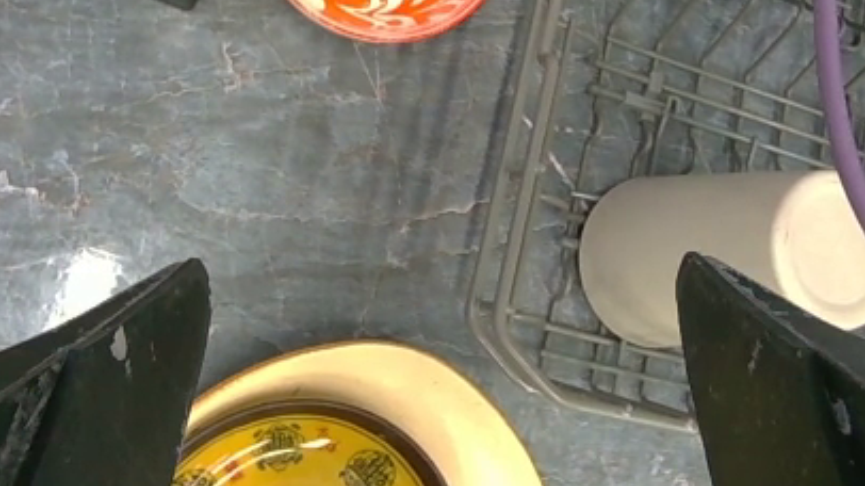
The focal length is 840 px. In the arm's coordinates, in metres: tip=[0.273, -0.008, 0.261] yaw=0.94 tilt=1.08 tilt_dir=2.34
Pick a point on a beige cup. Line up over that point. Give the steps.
Beige cup: pixel (782, 224)
Going straight down, the gripper lands at: (288, 306)
Offset right in the image ≈ 0.162 m
Offset up in the image ≈ 0.026 m
Image right, in the arm's axes = (cos(yaw), sin(yaw)) = (cos(0.94), sin(0.94)) = (0.590, 0.808)
Image up, in the arm's axes = (-sin(yaw), cos(yaw)) = (-0.808, 0.590)
Move = offset right * image right + offset up * image up = 0.162 * (0.590, 0.808) + 0.026 * (-0.808, 0.590) = (0.075, 0.146) m
Target = tip + move = (0.273, -0.008) + (0.075, 0.146) = (0.348, 0.138) m
Distance to move = sqrt(0.075^2 + 0.146^2) = 0.164 m
Lined up to begin with (within 0.02 m)? 0.164 >= 0.02, so no
